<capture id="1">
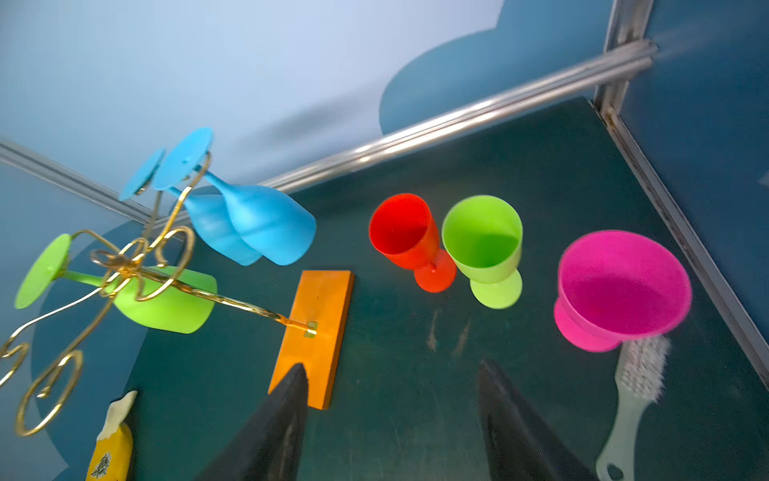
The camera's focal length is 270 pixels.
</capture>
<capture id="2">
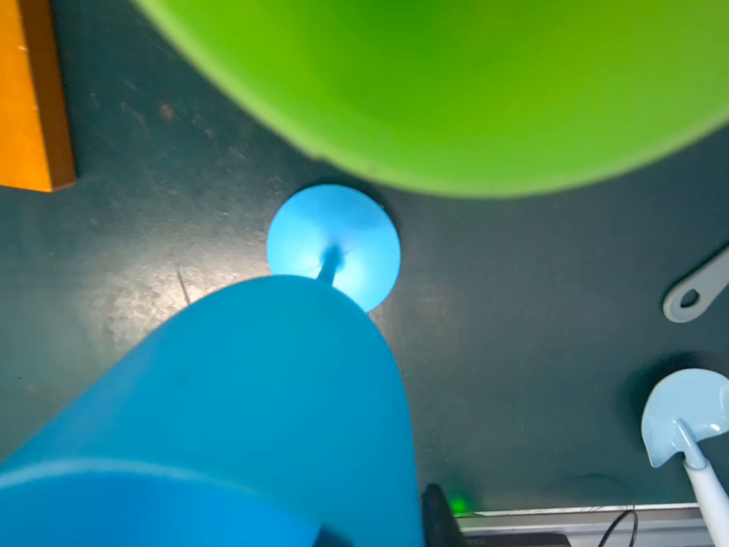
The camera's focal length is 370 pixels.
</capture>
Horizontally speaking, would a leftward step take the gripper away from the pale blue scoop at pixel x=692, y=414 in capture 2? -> Yes
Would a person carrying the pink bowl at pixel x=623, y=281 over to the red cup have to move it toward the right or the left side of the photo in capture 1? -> Left
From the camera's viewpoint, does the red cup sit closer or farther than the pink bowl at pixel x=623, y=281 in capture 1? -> Farther
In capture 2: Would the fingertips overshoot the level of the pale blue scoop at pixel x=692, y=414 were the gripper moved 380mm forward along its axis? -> Yes
